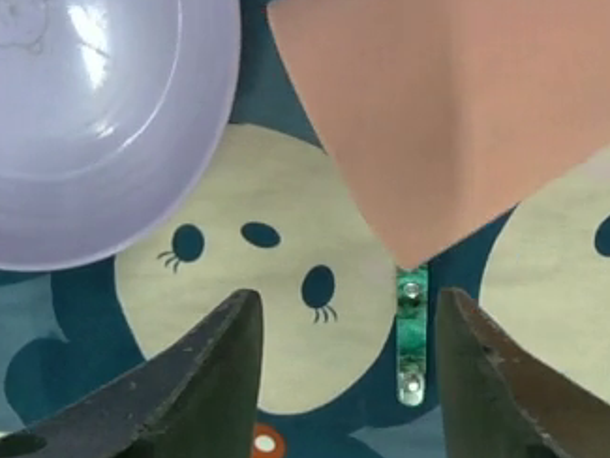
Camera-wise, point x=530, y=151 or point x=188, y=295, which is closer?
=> point x=530, y=151
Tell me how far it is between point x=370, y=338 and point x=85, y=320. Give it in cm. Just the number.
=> 12.7
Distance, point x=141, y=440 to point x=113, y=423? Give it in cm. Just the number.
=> 0.8
